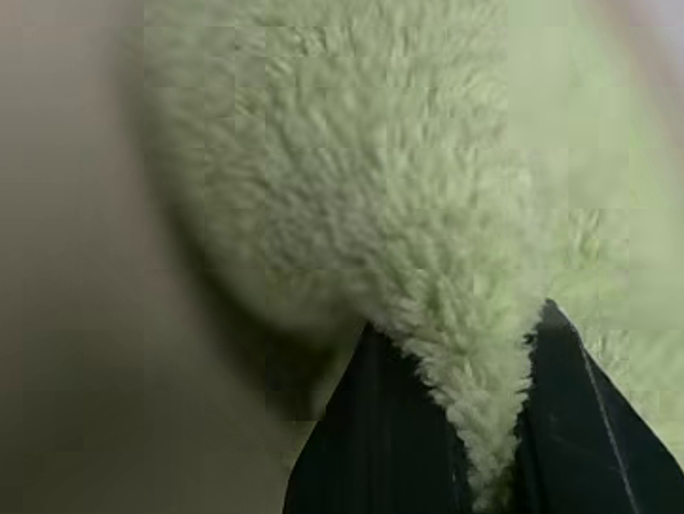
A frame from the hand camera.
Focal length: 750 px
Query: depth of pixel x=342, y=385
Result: It's 7.0cm away.
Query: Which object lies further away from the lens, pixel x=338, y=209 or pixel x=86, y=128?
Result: Pixel x=86, y=128 is farther.
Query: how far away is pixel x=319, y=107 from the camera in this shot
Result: Its depth is about 8.2cm.
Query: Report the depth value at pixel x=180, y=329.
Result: About 10.6cm.
